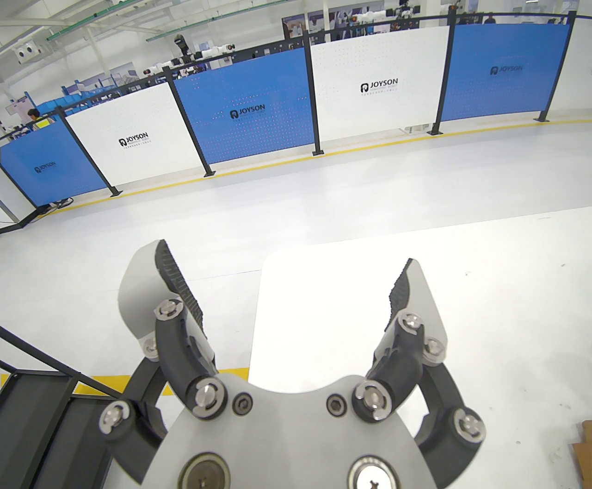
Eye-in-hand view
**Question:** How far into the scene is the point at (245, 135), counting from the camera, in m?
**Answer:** 2.645

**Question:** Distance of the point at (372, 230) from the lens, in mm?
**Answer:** 1612

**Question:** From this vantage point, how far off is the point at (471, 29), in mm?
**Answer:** 1900

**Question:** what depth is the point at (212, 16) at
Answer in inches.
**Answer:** 139.8

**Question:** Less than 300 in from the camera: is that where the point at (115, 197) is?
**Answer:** yes

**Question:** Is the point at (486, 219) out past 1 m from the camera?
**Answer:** yes

